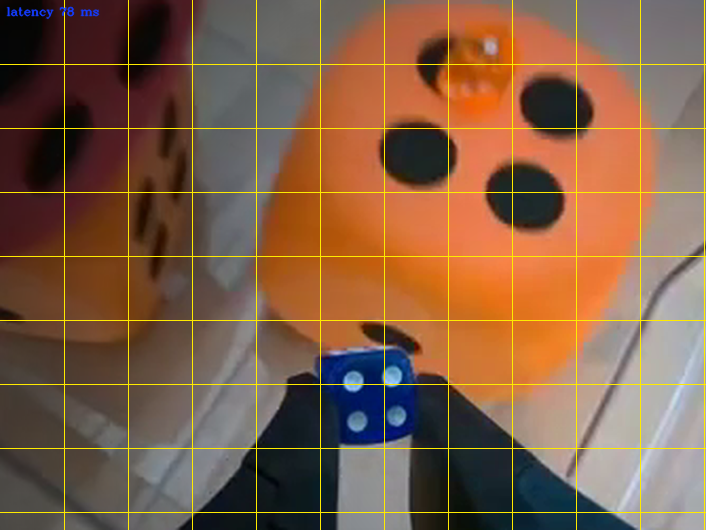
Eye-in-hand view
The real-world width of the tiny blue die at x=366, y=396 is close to 1.2 centimetres.
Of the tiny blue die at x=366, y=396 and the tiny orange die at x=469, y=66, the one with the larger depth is the tiny orange die.
